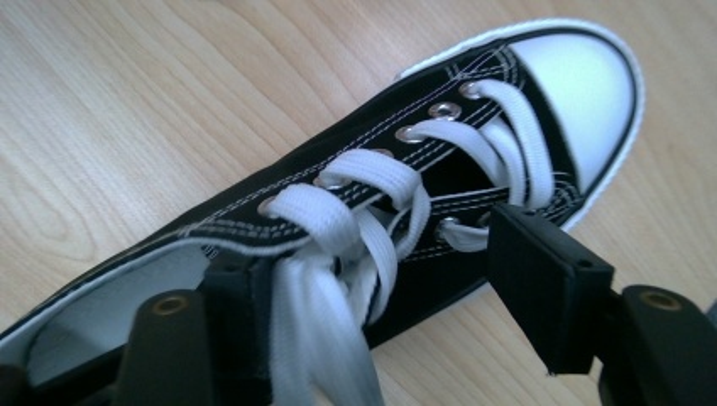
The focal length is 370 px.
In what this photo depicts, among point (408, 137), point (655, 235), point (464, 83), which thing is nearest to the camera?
point (408, 137)

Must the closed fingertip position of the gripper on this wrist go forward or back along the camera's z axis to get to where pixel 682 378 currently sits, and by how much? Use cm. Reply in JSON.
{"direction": "back", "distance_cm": 6.4}

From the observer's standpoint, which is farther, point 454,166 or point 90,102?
point 90,102

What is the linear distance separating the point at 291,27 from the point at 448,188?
0.106 m

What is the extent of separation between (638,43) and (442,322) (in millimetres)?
176

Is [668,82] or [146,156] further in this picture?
[668,82]

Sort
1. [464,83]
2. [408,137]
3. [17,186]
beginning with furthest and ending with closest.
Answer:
[17,186], [464,83], [408,137]

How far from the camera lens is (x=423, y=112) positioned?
0.122m

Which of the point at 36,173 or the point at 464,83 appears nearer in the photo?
the point at 464,83

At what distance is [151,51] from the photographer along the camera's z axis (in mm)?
157

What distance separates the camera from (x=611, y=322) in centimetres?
6.7

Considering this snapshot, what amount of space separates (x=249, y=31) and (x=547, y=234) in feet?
0.485

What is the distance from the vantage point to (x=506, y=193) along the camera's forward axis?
0.126 meters

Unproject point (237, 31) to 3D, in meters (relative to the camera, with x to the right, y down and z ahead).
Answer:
(-0.053, -0.076, 0.162)

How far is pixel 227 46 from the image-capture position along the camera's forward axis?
0.530 feet

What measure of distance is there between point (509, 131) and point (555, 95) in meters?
0.040

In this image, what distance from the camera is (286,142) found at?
163mm

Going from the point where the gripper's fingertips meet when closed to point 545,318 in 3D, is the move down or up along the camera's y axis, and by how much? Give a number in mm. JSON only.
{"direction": "down", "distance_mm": 18}

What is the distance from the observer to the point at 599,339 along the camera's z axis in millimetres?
70

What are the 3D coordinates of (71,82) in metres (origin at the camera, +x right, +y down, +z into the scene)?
(-0.119, -0.050, 0.152)

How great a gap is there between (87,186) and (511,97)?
0.167 metres

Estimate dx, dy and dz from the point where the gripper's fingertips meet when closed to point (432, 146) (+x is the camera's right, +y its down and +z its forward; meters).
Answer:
(0.011, -0.022, -0.015)

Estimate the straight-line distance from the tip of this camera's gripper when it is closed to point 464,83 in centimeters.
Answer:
5.7

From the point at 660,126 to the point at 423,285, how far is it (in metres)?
0.156

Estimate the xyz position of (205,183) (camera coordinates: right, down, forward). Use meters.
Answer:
(-0.065, -0.008, 0.157)

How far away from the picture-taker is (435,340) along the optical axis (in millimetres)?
167

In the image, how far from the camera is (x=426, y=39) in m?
0.175
